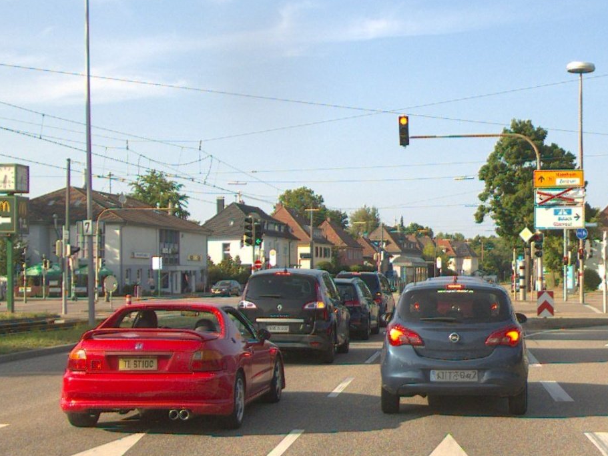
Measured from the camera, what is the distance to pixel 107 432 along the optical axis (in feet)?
35.3

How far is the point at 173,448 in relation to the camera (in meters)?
9.77

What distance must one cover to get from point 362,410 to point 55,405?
3619 mm

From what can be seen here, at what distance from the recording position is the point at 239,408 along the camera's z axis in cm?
1087

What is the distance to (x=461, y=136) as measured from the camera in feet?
141

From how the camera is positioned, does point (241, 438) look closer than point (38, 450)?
No

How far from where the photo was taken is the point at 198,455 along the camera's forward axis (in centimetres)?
936

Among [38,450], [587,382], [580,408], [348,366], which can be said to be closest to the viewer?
[38,450]

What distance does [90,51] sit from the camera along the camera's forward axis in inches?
1123

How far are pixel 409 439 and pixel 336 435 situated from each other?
73 cm

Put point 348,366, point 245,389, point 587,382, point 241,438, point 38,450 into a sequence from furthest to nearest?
point 348,366 > point 587,382 > point 245,389 > point 241,438 > point 38,450

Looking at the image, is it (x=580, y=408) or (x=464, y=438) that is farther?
(x=580, y=408)

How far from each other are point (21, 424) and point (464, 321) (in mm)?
4730

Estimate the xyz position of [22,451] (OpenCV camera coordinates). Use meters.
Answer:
(-2.41, 1.85, 9.64)

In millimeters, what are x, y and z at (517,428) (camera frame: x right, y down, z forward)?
(2188, 1963, 10854)

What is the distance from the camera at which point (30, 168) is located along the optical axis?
43.0 meters

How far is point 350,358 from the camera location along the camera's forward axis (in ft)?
66.1

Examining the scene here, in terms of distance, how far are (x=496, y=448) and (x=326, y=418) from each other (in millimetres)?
2717

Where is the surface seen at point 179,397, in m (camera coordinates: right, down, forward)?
(-1.17, 1.54, 10.40)

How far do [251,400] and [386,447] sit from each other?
7.56 feet

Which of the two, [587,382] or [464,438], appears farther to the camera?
[587,382]

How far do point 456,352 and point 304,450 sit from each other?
283cm

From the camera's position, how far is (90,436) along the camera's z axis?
34.5ft
